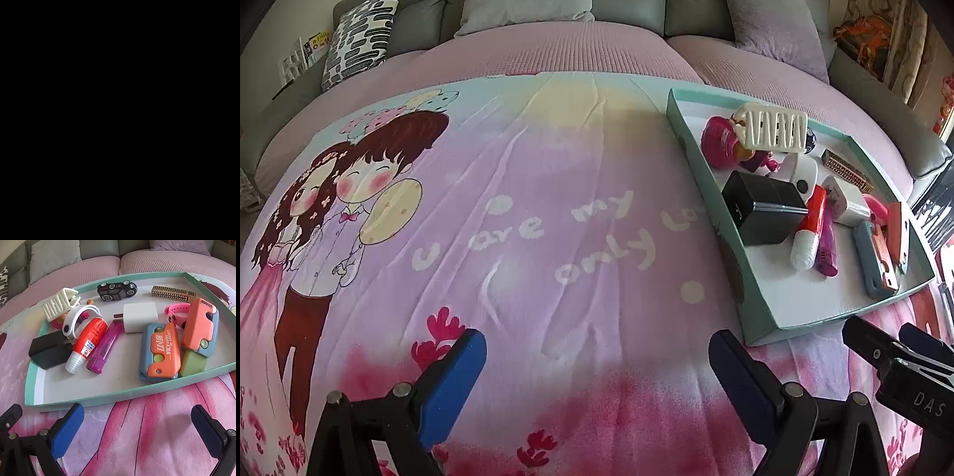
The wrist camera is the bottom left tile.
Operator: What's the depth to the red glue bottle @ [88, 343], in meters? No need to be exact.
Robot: 0.15
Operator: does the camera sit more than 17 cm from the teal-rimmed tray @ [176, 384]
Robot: nope
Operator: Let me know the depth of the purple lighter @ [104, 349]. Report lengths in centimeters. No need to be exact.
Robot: 15
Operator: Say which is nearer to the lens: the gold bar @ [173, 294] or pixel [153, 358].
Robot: pixel [153, 358]
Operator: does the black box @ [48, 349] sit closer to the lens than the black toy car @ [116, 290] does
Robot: yep
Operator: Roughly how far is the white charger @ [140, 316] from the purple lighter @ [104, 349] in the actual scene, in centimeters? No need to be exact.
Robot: 6
